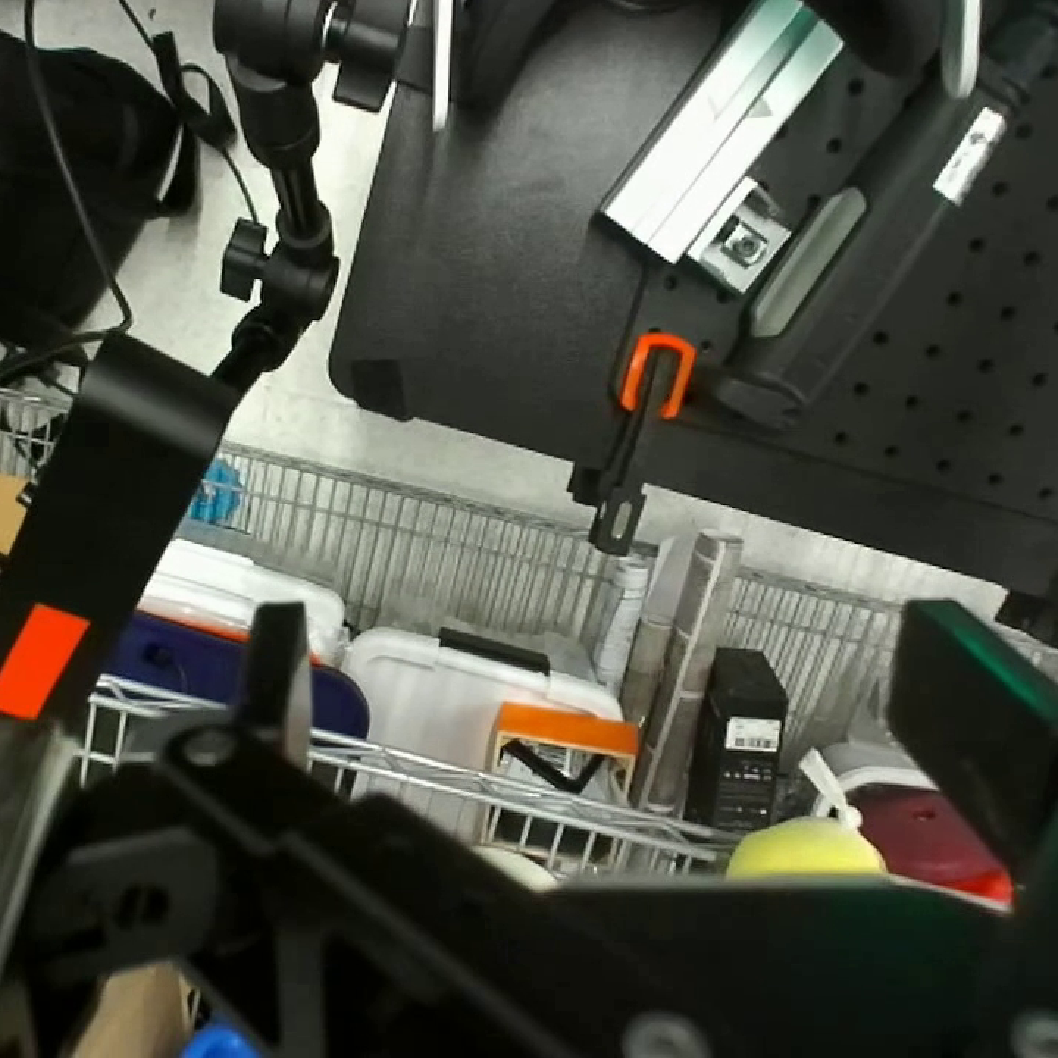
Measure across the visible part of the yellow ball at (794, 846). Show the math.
Actual span ≈ 7.3 cm
Endpoints: (736, 848), (871, 845)
Span in the image = √((871 - 736)² + (848 - 845)²) = 135 px
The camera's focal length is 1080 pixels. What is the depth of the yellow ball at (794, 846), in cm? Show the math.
Distance = focal length · actual span / span in the image = 1080 · 7.3 / 135 = 58.4 cm
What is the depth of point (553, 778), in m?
1.078
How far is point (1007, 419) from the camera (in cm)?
52.3
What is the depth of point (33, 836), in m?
0.099
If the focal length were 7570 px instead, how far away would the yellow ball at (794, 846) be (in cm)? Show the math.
Distance = focal length · actual span / span in the image = 7570 · 7.3 / 135 = 409.3 cm
